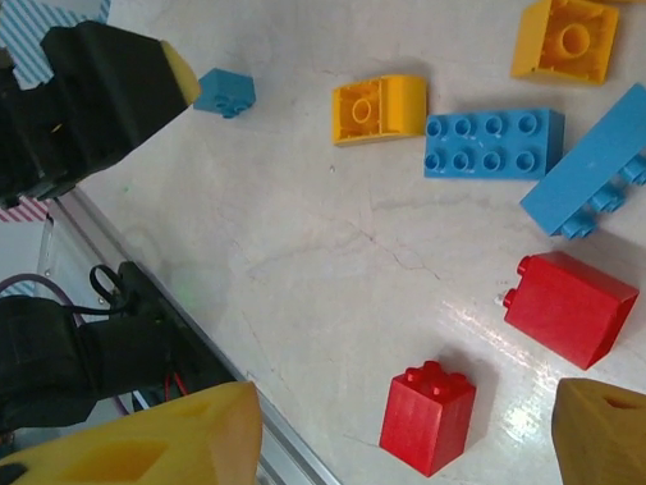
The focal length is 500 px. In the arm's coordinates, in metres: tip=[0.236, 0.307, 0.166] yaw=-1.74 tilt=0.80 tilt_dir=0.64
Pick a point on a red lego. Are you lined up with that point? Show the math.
Red lego: at (566, 303)
Spot straight below the gripper: (595, 324)
Offset right in the image ≈ -0.011 m
Offset up in the image ≈ 0.007 m
Image right, in the arm's axes = (cos(yaw), sin(yaw)) = (cos(-1.74), sin(-1.74)) = (-0.168, -0.986)
Image up, in the arm's axes = (-sin(yaw), cos(yaw)) = (0.986, -0.168)
Move = offset right * image right + offset up * image up = -0.011 * (-0.168, -0.986) + 0.007 * (0.986, -0.168) = (0.009, 0.010) m
Goal = tip + move = (0.236, 0.307) + (0.009, 0.010) = (0.245, 0.317) m
Length of the move = sqrt(0.009^2 + 0.010^2) = 0.013 m
Lined up (within 0.02 m)? 0.013 < 0.02, so yes
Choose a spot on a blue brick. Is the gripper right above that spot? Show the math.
Blue brick: at (612, 159)
Spot straight below the gripper: (595, 324)
Offset right in the image ≈ 0.009 m
Offset up in the image ≈ 0.062 m
Image right, in the arm's axes = (cos(yaw), sin(yaw)) = (cos(-1.74), sin(-1.74)) = (-0.168, -0.986)
Image up, in the arm's axes = (-sin(yaw), cos(yaw)) = (0.986, -0.168)
Move = offset right * image right + offset up * image up = 0.009 * (-0.168, -0.986) + 0.062 * (0.986, -0.168) = (0.060, -0.019) m
Goal = tip + move = (0.236, 0.307) + (0.060, -0.019) = (0.296, 0.288) m
Length of the move = sqrt(0.060^2 + (-0.019)^2) = 0.063 m
Lined up (within 0.02 m)? 0.063 >= 0.02, so no
